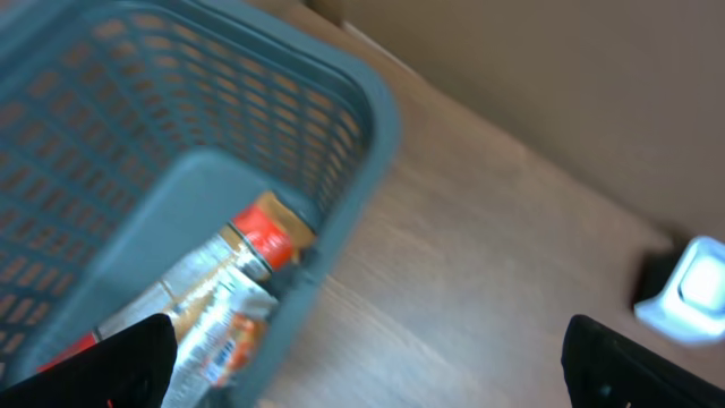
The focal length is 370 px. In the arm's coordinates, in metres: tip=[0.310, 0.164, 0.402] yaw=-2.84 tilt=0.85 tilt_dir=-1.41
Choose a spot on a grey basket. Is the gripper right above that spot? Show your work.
Grey basket: pixel (182, 108)
Where the gripper would land: (311, 349)
Error right in the image ≈ -0.171 m
Error up in the image ≈ 0.261 m
Image right, in the arm's axes = (cos(yaw), sin(yaw)) = (cos(-2.84), sin(-2.84)) = (-0.955, -0.297)
Image up, in the arm's axes = (-sin(yaw), cos(yaw)) = (0.297, -0.955)
Move = error right * image right + error up * image up = -0.171 * (-0.955, -0.297) + 0.261 * (0.297, -0.955) = (0.241, -0.198) m
Target = tip + move = (0.310, 0.164) + (0.241, -0.198) = (0.551, -0.034) m
Distance to move = sqrt(0.241^2 + (-0.198)^2) = 0.312 m
Lined up (within 0.02 m)? 0.312 >= 0.02, so no
